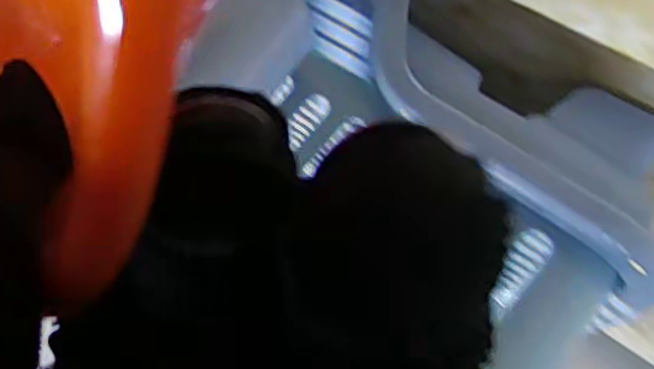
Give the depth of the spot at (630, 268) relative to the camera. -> 28.9 cm
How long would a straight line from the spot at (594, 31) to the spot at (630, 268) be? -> 9.2 cm
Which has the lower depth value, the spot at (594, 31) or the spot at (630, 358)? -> The spot at (594, 31)
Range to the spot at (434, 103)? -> 29.8 cm
